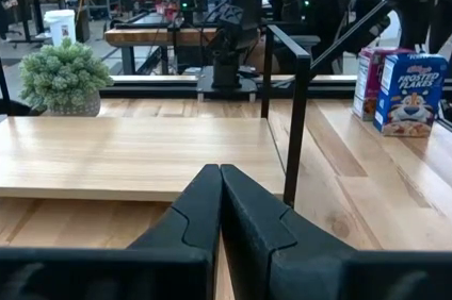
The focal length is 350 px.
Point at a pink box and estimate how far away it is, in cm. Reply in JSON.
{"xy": [372, 55], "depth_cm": 56.6}
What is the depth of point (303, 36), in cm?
168.3
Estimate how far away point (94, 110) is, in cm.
61.6
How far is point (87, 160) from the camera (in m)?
0.409
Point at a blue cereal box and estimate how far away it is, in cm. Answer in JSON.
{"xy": [415, 71], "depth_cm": 51.8}
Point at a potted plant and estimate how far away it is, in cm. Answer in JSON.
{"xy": [64, 75], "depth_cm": 55.6}
